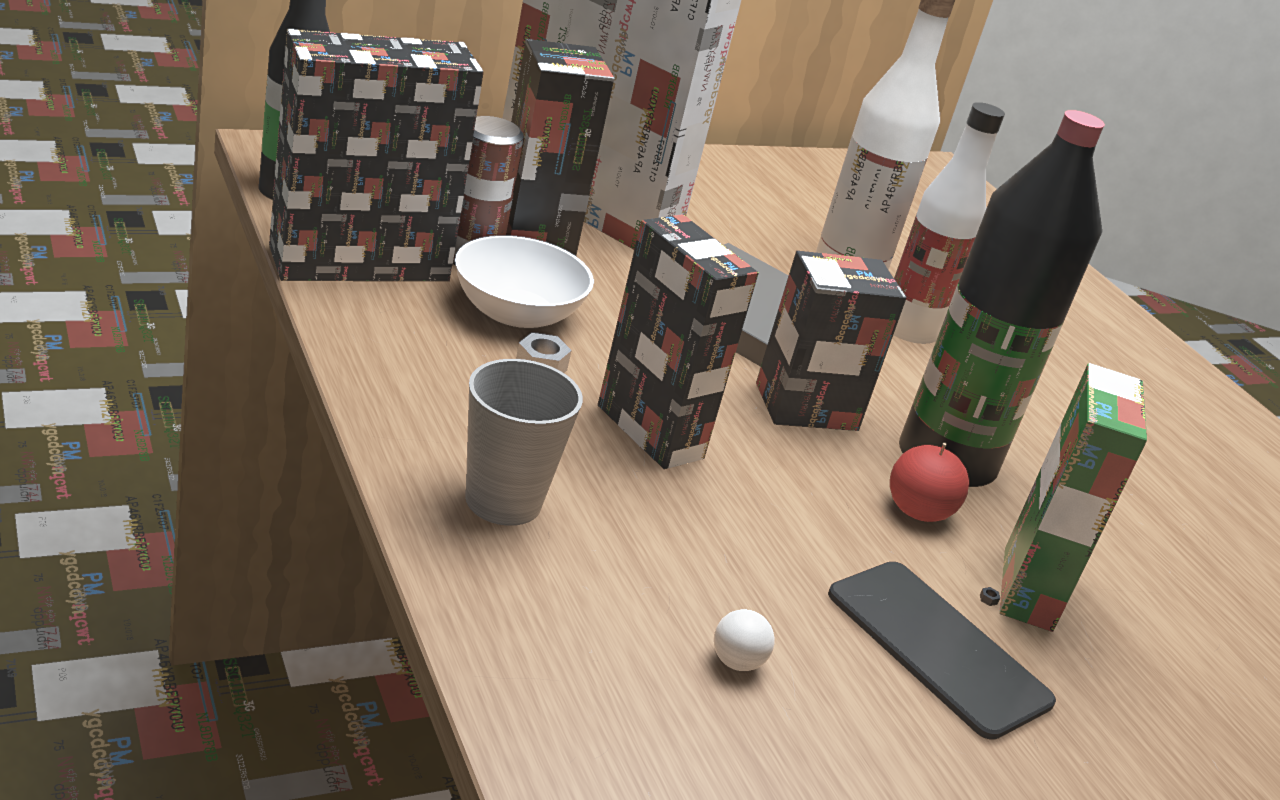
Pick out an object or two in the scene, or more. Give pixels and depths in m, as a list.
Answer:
- box (829,340): 1.172 m

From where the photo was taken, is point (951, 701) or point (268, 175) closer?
point (951, 701)

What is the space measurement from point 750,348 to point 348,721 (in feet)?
2.913

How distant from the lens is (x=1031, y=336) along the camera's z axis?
1.118 metres

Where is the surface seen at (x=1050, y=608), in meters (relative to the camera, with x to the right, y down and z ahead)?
(0.298, 0.151, 1.045)

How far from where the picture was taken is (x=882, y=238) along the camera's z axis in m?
1.414

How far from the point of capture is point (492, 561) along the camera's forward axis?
98.7 cm

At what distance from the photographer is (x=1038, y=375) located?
1.154 m

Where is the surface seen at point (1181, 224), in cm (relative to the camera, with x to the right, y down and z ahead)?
(132.3, -42.9, 351.8)

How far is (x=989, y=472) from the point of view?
119.5cm

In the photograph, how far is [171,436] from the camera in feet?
7.516

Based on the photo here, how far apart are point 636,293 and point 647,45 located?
1.112ft

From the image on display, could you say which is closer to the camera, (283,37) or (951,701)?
(951,701)

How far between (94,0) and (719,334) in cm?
319.4

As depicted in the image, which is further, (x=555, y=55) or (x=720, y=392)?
(x=555, y=55)

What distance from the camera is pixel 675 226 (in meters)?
1.090

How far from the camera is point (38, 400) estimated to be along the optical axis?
2.295 metres

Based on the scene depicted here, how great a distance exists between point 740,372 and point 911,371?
178mm
